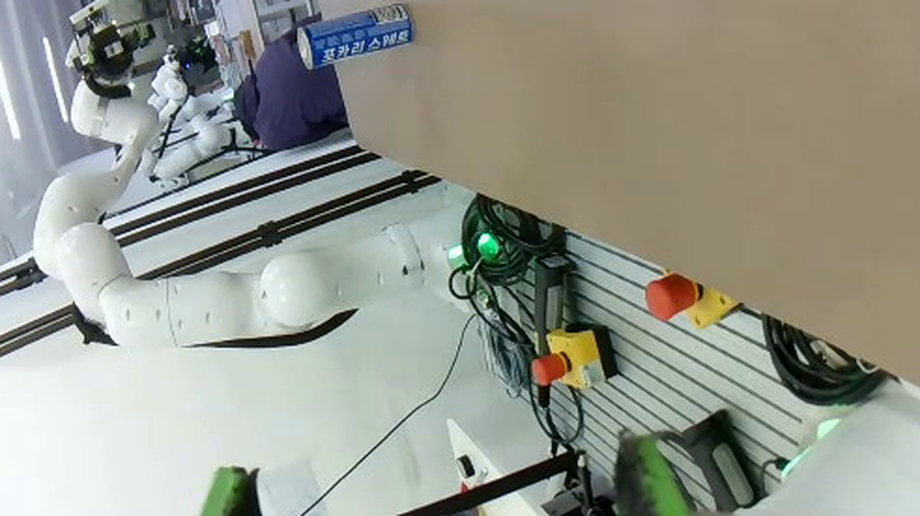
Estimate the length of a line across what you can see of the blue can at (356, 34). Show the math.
Physical size ~ 14.0 cm
Edges: (299, 50), (411, 20)
Size in pixels = sqrt((411 - 299)**2 + (50 - 20)**2) = 116 px
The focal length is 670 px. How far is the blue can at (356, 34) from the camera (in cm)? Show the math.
Depth = focal length * physical size / size in pixels = 670 * 14.0 / 116 = 80.9 cm
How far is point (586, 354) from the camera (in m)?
0.879
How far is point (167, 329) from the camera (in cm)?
96.6
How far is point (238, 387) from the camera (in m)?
1.735
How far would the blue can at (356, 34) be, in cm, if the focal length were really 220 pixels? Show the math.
Depth = focal length * physical size / size in pixels = 220 * 14.0 / 116 = 26.6 cm
